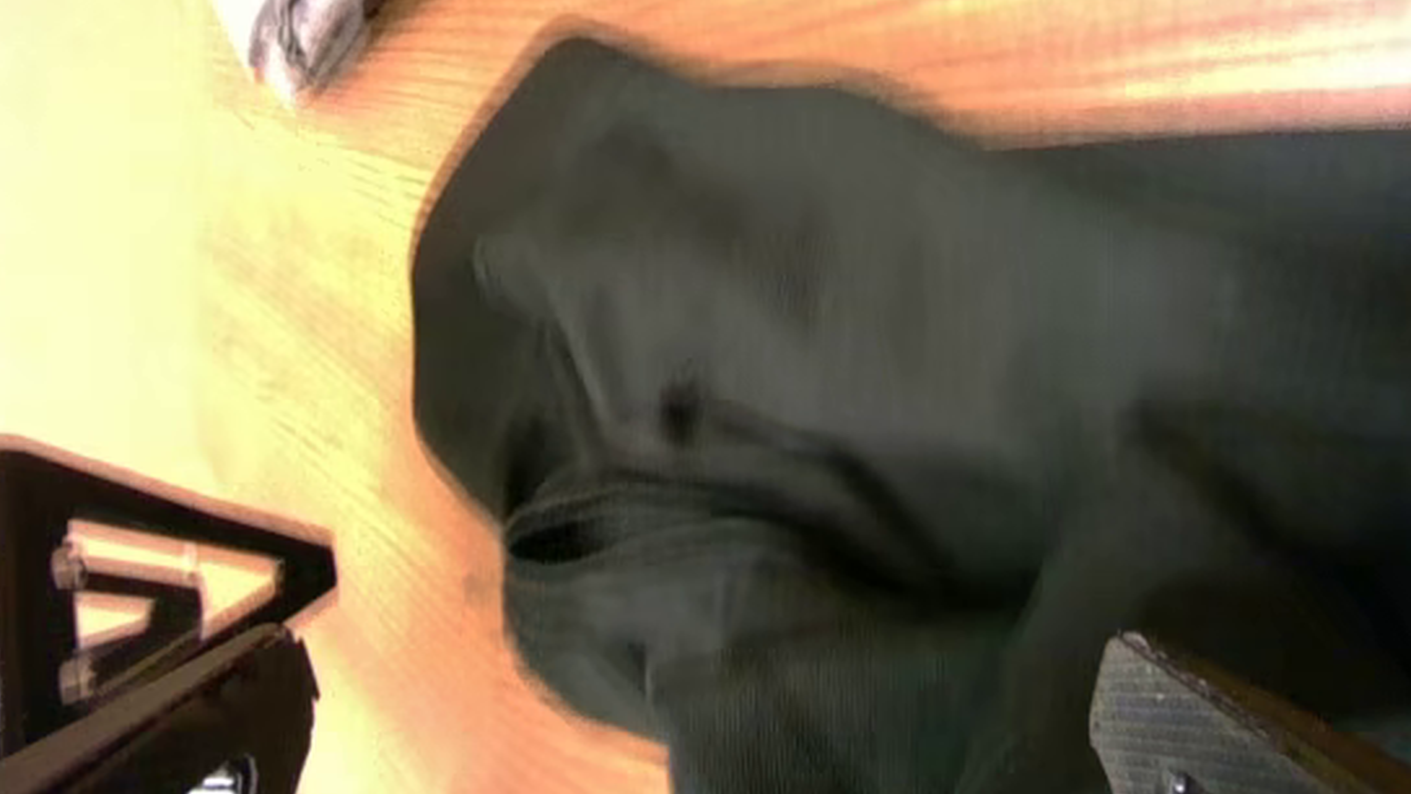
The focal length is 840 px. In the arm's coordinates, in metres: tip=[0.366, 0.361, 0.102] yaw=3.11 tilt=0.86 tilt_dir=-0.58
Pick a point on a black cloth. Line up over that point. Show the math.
Black cloth: pixel (909, 403)
Going straight down, the gripper lands at: (1041, 540)
Gap right in the picture ~ -0.023 m
Gap up in the picture ~ 0.025 m
Picture right, in the arm's axes = (cos(yaw), sin(yaw)) = (cos(3.11), sin(3.11)) = (-1.000, 0.032)
Picture up, in the arm's axes = (-sin(yaw), cos(yaw)) = (-0.032, -1.000)
Move = gap right * picture right + gap up * picture up = -0.023 * (-1.000, 0.032) + 0.025 * (-0.032, -1.000) = (0.022, -0.026) m
Goal = tip + move = (0.366, 0.361) + (0.022, -0.026) = (0.388, 0.335) m
Length of the move = sqrt(0.022**2 + (-0.026)**2) = 0.034 m
Already lined up (within 0.02 m)? 0.034 >= 0.02, so no
